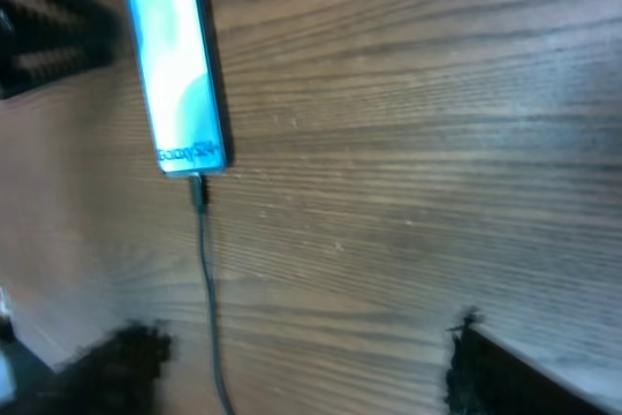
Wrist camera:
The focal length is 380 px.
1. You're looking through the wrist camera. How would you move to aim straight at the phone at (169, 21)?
The sideways and vertical offset from the gripper's axis to the phone at (169, 21) is 87 mm to the left and 80 mm up.
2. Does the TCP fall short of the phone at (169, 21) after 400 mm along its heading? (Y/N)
N
